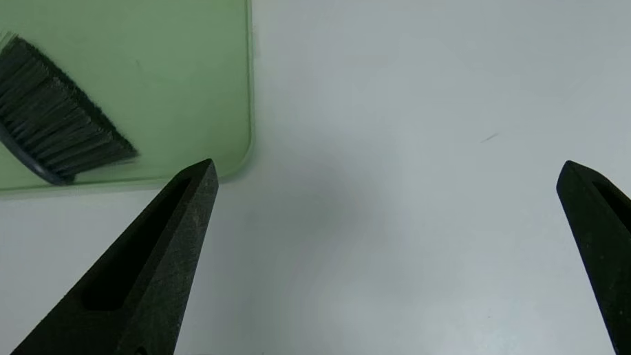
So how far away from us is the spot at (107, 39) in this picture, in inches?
16.8 in.
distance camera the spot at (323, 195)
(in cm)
37.7 cm.
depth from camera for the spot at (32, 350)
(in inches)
2.7 in.
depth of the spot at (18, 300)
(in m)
0.395 m.
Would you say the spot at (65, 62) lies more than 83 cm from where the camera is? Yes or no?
No.
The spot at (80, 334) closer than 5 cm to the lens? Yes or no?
No.
